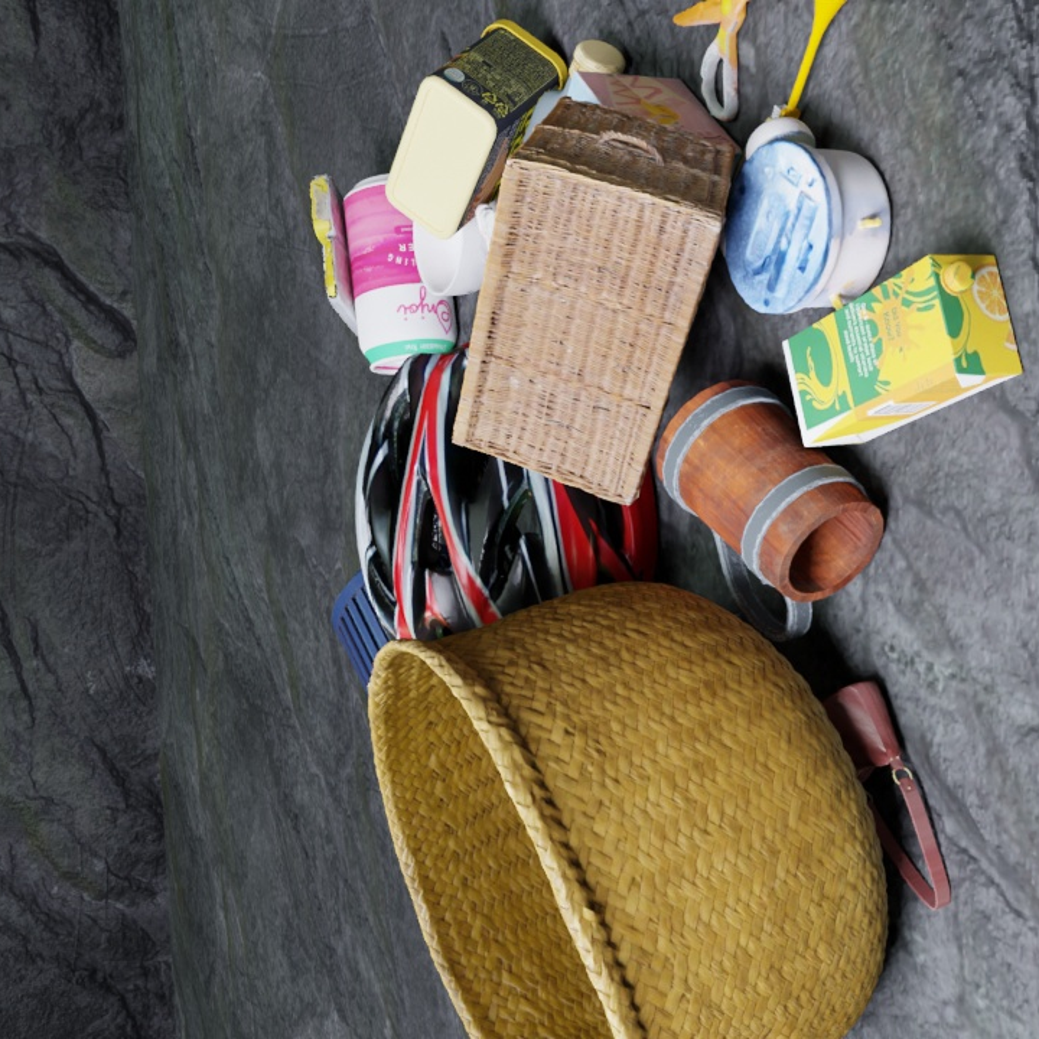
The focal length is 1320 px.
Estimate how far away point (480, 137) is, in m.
0.952
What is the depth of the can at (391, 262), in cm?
119.2
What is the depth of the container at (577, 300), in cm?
75.1
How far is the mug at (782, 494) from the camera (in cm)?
73.7
